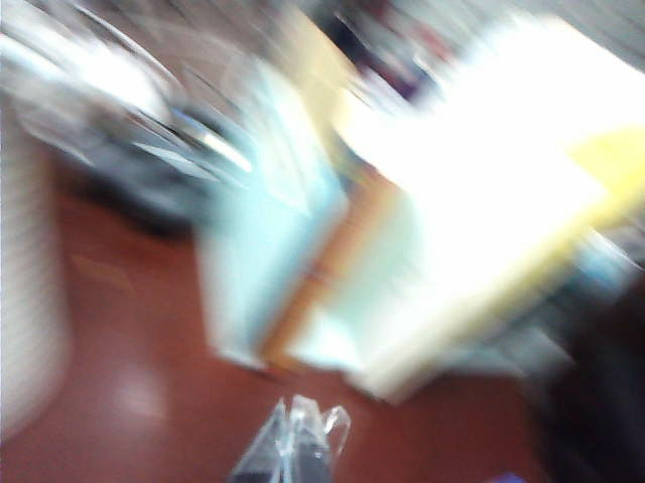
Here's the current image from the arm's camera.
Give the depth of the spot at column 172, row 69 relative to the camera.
778 mm

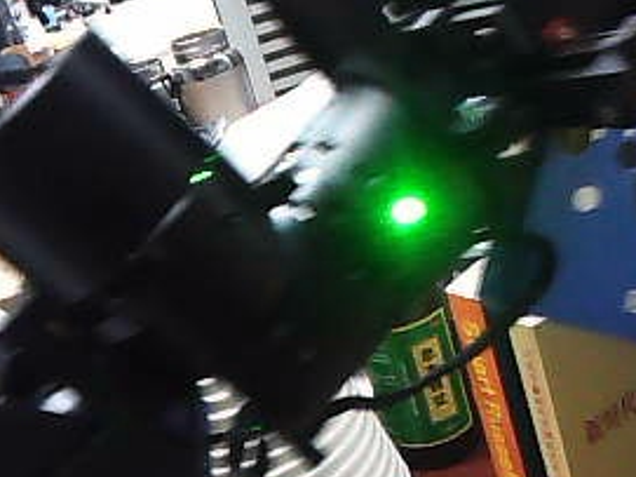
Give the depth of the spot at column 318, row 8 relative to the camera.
281 mm

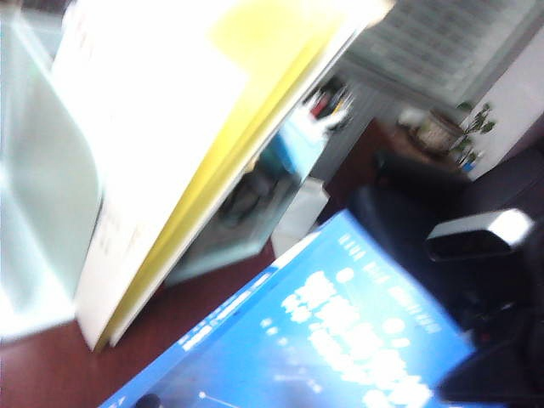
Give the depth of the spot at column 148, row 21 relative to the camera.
271 mm

